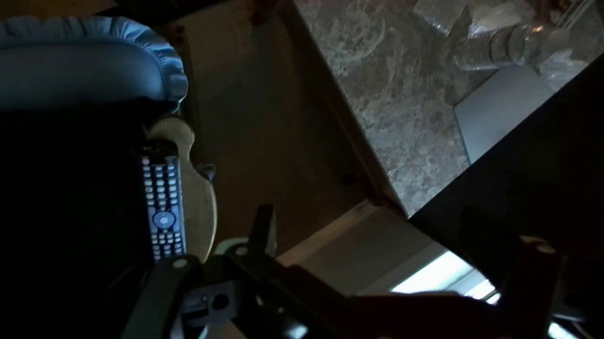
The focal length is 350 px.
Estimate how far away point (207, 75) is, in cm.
108.7
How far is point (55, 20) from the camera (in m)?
0.604
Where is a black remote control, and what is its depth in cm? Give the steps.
Pixel: (160, 166)
Endpoints: (146, 201), (181, 198)
Apparent span = √((181 − 146)² + (201 − 198)²) = 35 px
Physical span ≈ 4.4 cm
Distance from the camera = focal length × physical span / apparent span = 350 × 4.4 / 35 = 44.0 cm
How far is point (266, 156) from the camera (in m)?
1.190
